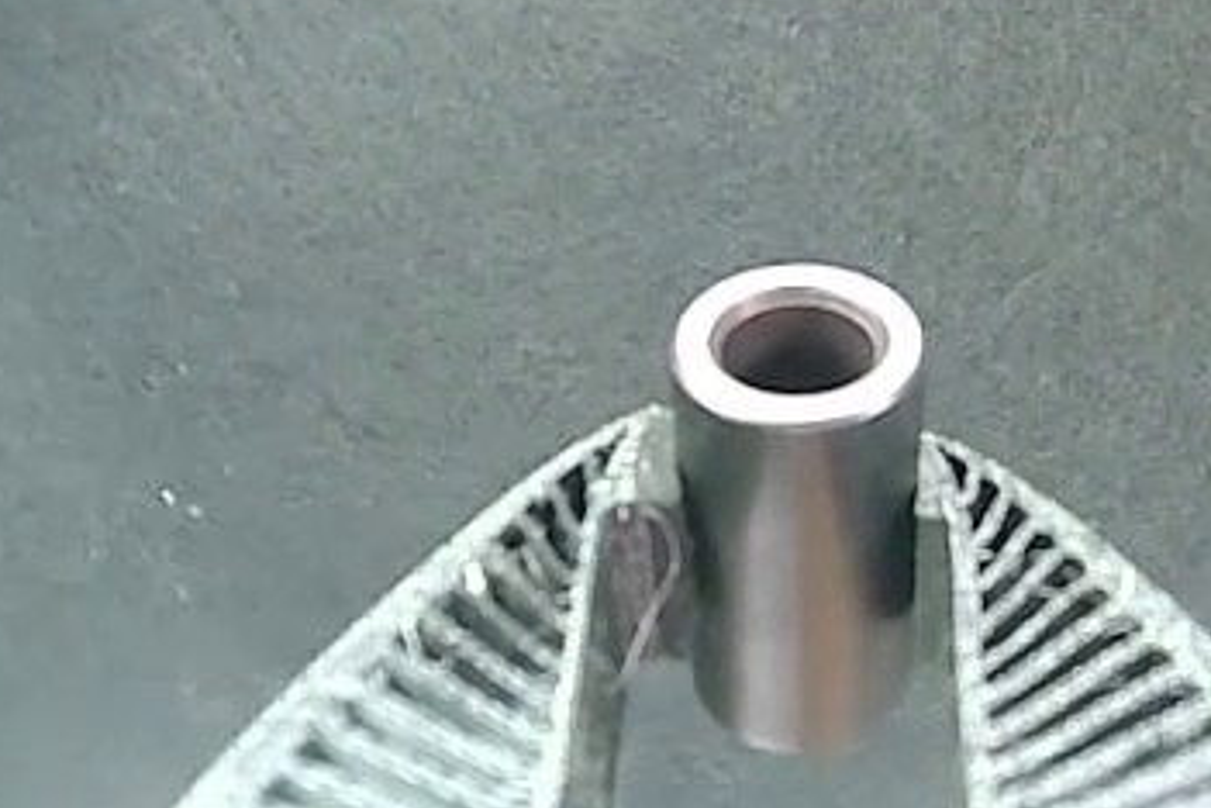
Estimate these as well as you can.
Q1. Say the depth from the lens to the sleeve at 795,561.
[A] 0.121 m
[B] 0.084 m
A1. [A] 0.121 m

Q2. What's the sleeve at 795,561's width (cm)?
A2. 1.8 cm.

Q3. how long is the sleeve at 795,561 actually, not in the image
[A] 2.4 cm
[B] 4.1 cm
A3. [B] 4.1 cm

